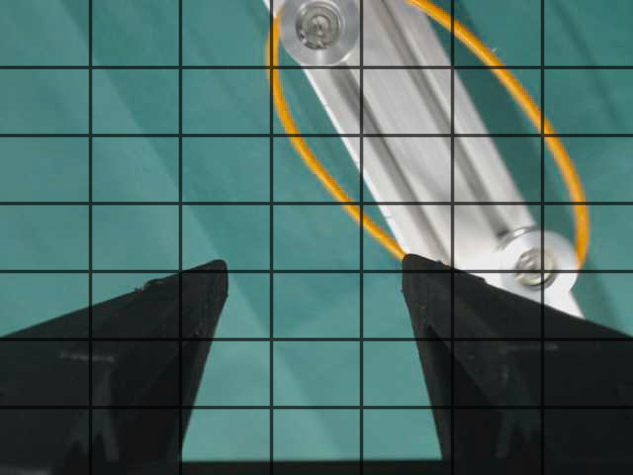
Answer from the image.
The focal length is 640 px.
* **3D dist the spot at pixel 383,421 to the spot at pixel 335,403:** 1.1 inches
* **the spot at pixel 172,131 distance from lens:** 12.8 inches
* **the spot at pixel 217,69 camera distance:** 12.5 inches
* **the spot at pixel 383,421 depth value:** 14.1 inches
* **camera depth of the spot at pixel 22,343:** 3.4 inches
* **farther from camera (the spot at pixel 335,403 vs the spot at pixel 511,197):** The spot at pixel 335,403
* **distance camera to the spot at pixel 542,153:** 12.6 inches
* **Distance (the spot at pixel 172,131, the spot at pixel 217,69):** 1.5 inches
